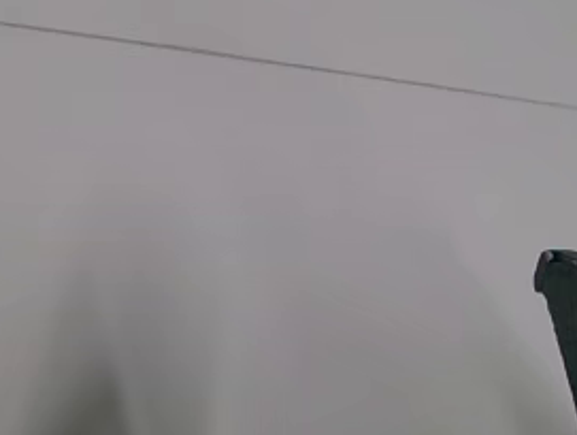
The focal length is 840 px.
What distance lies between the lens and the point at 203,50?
10.15 inches

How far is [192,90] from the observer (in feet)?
0.776

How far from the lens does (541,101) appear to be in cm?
28.4

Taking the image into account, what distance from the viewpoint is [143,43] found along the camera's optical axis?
25.4 centimetres

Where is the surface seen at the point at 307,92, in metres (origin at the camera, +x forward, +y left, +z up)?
(0.252, -0.005, 0.037)

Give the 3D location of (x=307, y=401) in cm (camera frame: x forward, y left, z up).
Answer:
(15.6, -0.3, -3.4)

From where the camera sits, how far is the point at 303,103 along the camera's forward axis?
9.69 inches

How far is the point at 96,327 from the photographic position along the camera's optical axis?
0.517ft

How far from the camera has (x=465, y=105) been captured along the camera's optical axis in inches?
10.58

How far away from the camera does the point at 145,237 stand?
0.180 meters

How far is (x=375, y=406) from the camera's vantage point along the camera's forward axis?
0.158 m

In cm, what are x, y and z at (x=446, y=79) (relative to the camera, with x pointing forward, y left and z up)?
(28.1, -5.0, 4.4)
